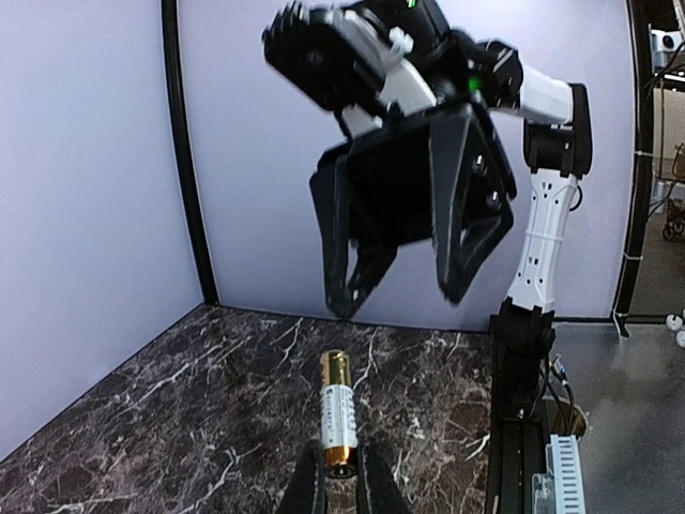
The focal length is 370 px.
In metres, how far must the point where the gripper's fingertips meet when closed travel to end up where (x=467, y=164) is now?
0.12

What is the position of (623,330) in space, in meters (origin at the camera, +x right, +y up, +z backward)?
(0.603, -0.149, -0.589)

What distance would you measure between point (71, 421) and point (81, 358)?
144 millimetres

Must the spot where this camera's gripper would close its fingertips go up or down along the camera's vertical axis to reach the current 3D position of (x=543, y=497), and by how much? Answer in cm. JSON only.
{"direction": "down", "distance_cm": 22.7}

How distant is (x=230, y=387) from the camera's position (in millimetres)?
600

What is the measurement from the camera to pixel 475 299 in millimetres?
747

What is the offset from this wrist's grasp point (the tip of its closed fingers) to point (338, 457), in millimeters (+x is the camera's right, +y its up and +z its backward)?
(-1, 3, 8)

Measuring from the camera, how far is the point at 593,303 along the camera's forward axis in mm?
644

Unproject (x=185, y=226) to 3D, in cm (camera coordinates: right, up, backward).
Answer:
(-38.8, 8.4, -90.9)

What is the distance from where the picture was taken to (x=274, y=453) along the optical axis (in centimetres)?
45.7

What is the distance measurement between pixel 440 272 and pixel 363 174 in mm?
81

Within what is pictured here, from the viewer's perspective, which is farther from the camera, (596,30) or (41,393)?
(41,393)

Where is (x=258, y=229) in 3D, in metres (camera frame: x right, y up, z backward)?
(-0.182, 0.070, -0.879)

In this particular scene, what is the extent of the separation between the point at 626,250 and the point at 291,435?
706mm

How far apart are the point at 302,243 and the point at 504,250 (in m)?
0.45

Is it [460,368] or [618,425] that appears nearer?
[618,425]

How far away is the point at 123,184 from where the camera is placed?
70.8cm

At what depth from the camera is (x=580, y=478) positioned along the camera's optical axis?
0.33m

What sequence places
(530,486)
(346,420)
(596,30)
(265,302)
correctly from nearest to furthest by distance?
(346,420), (530,486), (596,30), (265,302)

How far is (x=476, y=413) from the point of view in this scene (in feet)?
1.59

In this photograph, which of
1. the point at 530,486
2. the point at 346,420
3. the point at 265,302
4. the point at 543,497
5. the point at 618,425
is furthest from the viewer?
the point at 265,302

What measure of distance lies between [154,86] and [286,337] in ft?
2.21

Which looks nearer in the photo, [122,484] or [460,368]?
[122,484]

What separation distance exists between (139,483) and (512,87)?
2.050ft

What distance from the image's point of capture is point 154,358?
27.24 inches

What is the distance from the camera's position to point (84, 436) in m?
0.47

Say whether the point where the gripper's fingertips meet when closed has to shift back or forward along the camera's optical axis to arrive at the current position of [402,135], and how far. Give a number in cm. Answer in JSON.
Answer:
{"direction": "forward", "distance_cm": 7.3}
